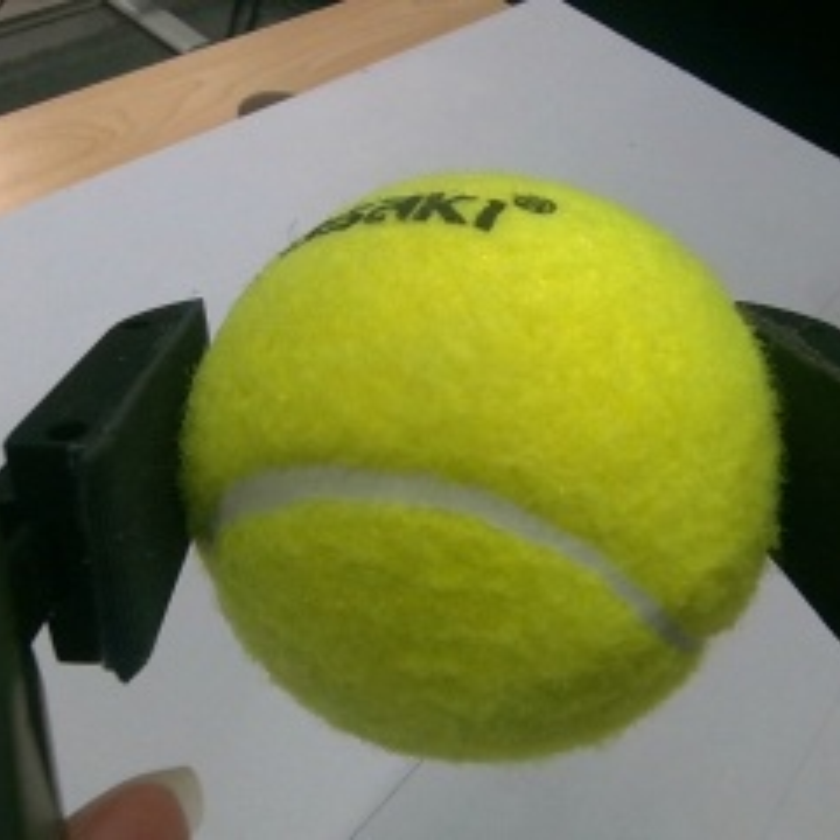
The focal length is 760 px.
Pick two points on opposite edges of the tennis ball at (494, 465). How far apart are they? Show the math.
Real span ≈ 6.7 cm
Edges: (187, 465), (775, 465)
Span in the image = 775 − 187 = 588 px
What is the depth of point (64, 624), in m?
0.082
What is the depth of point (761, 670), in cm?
27.2
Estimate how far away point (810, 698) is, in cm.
27.0
